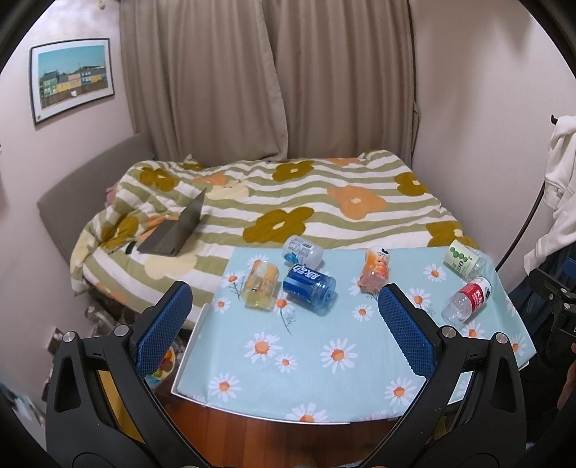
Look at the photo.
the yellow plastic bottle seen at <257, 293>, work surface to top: 5.7 centimetres
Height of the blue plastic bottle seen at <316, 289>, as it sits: 6.3 centimetres
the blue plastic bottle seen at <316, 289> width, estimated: 6.0 centimetres
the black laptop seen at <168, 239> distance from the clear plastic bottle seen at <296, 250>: 71.5 centimetres
